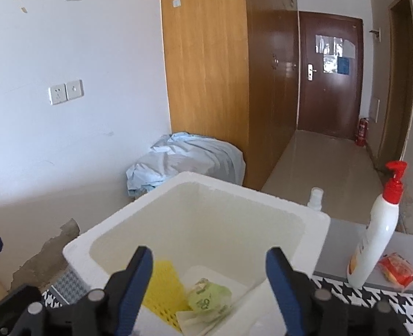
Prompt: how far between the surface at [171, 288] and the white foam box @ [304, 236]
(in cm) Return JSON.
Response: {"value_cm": 15.6}

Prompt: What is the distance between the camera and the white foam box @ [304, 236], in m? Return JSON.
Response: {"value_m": 0.163}

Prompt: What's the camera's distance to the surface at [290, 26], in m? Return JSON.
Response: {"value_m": 2.242}

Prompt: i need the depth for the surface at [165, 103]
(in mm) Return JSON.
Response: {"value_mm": 1527}

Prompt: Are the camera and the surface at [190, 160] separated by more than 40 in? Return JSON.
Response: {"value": true}

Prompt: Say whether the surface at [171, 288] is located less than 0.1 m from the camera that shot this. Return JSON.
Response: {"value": false}

